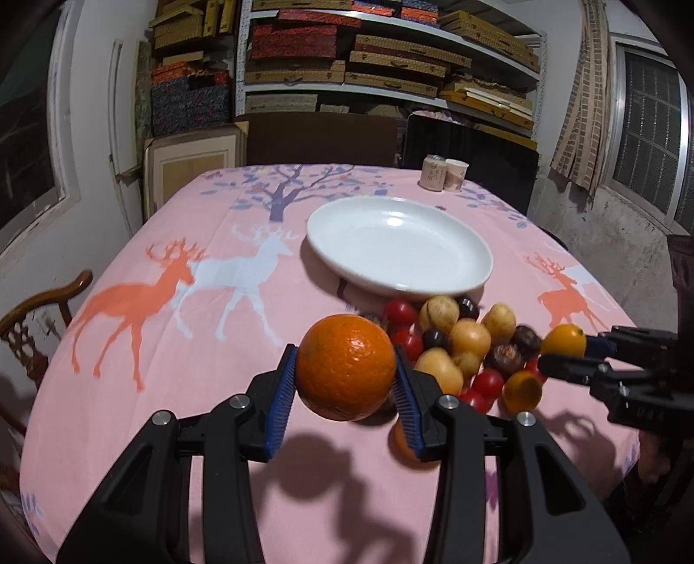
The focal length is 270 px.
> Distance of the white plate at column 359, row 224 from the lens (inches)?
Roughly 16.3 inches.
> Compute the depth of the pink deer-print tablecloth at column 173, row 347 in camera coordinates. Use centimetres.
20.2 centimetres or so.
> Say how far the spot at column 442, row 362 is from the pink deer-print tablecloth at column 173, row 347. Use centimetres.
Around 23.0 centimetres.
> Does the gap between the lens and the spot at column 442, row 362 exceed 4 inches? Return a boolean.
true
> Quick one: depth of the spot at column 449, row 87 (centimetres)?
Maybe 120.4 centimetres.
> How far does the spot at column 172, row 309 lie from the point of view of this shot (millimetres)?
It's 237 millimetres away.
